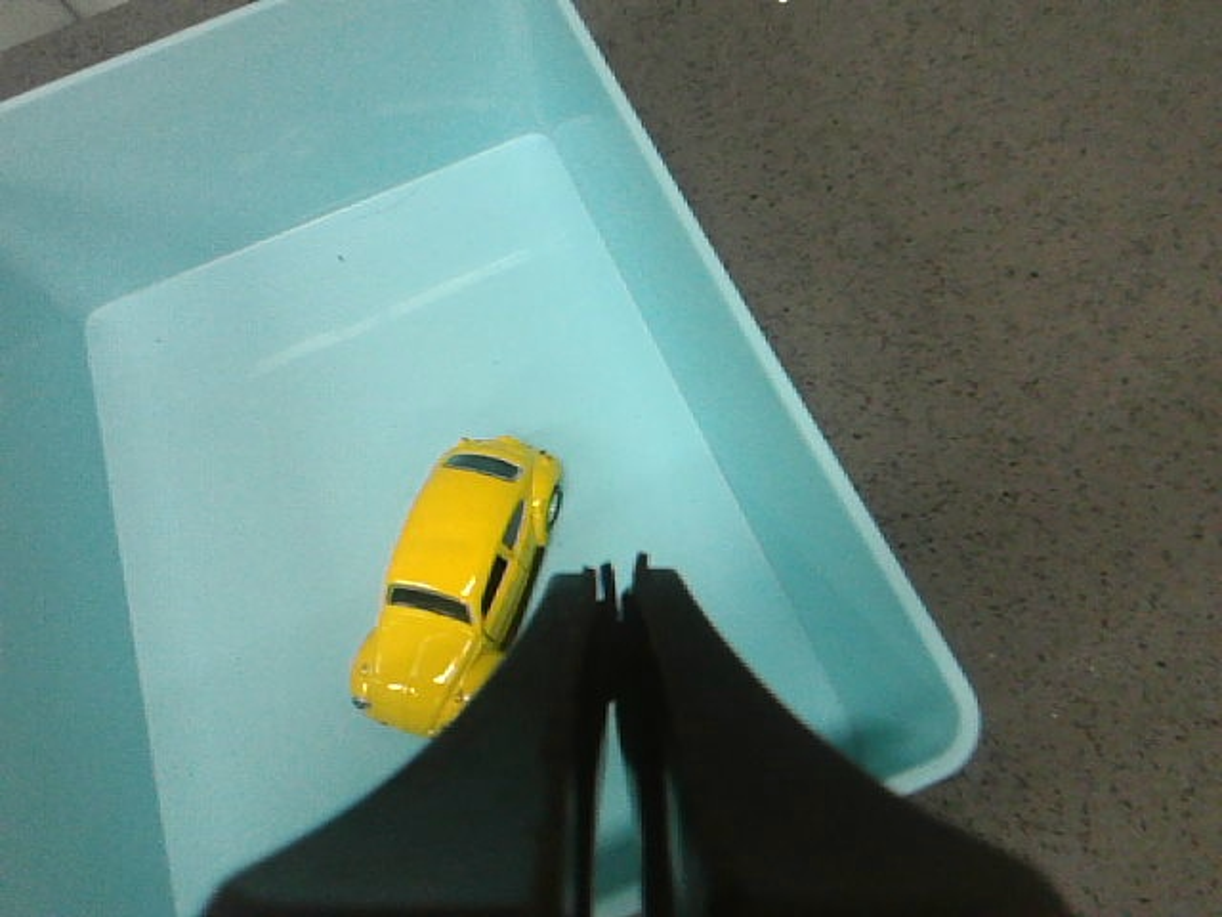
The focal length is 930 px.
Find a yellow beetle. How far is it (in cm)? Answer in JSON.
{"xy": [461, 583], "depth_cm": 29.5}
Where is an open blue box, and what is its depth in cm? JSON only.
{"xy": [308, 230], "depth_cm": 41.6}
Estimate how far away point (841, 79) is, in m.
0.423
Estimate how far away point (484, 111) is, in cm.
40.4
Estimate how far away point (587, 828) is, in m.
0.087
